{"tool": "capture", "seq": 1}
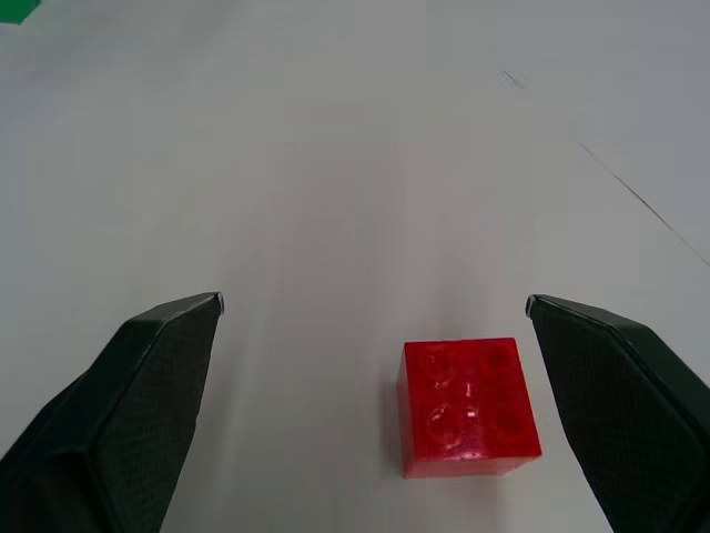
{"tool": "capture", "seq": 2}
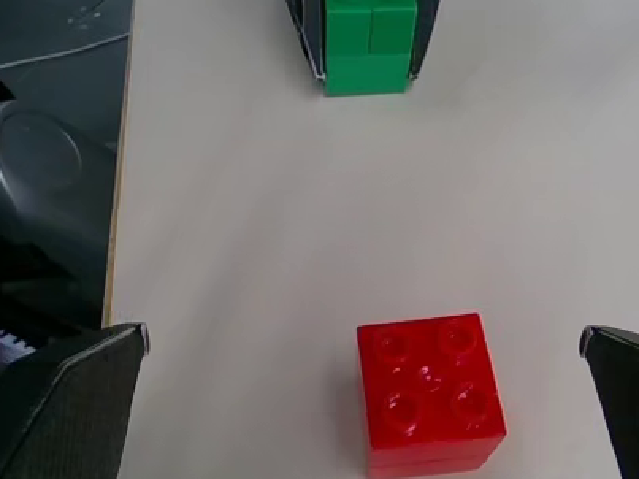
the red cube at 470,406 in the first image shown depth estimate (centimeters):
11.0
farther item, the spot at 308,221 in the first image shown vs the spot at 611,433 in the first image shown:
spot at 308,221 in the first image shown
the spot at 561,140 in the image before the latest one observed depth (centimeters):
22.1
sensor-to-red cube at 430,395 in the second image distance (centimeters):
14.1
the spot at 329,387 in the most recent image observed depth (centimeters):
18.0
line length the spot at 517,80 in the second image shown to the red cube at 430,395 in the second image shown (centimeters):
14.6
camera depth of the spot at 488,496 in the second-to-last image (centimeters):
12.6
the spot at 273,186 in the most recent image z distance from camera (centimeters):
22.2
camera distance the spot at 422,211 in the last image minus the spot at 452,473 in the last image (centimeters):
4.7
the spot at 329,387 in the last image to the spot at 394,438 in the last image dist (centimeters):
4.5
